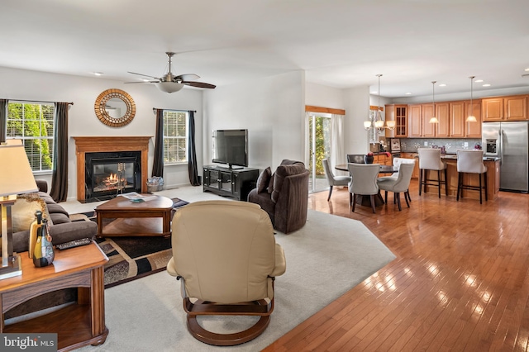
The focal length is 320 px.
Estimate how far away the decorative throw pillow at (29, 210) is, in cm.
242.8
